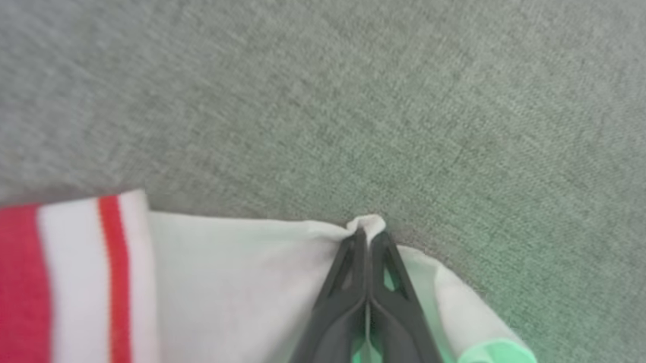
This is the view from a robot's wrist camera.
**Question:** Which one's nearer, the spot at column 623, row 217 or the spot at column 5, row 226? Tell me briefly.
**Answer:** The spot at column 5, row 226 is closer.

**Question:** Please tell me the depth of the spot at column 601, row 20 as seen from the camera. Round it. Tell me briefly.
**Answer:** The depth is 11cm.

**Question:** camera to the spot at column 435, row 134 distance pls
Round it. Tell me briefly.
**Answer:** I'd say 10cm.

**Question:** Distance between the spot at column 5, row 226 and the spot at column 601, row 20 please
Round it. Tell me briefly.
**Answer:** Best guess: 17cm.

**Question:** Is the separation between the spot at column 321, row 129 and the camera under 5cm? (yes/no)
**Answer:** No.

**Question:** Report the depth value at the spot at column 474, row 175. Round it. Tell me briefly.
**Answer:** I'd say 10cm.

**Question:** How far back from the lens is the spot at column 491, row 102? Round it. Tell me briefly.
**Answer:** 10cm or so.

